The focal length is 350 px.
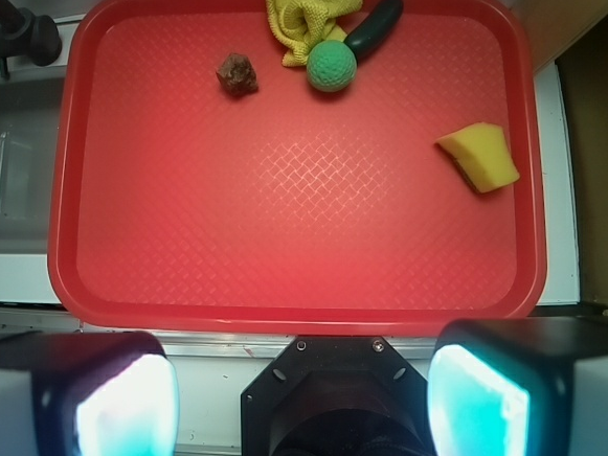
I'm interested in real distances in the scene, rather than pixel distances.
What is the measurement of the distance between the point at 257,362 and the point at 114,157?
0.719ft

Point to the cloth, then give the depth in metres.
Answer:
(305,9), 0.264 metres

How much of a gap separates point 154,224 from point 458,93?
0.954ft

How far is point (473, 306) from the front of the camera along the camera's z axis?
28.5 centimetres

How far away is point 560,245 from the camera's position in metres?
0.297

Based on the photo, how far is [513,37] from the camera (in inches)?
11.67

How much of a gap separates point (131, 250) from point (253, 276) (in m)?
0.109

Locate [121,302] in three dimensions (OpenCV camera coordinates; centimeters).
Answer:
(-15.5, 6.4, 28.4)

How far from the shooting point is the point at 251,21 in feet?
1.019

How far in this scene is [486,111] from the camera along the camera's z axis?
0.303 meters

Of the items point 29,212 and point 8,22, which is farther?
point 29,212

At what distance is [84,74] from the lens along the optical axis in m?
0.298

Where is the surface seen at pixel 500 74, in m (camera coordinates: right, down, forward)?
(0.179, -0.139, 0.307)

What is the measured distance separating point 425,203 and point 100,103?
304mm

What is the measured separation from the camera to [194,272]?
0.287 meters

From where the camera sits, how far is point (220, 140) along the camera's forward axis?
0.298 metres
